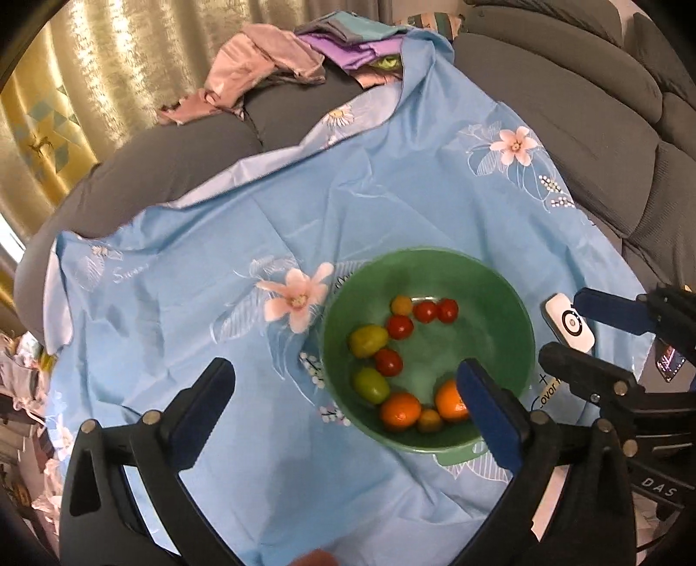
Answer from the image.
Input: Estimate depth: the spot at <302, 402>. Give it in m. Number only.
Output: 0.275
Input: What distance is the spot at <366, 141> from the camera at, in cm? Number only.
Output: 48.8
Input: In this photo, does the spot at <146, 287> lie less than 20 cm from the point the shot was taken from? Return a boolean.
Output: false
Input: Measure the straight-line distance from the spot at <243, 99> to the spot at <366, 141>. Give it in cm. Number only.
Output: 28.4
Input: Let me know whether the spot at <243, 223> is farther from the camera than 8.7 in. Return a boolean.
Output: true
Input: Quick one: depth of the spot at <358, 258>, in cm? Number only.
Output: 37.7
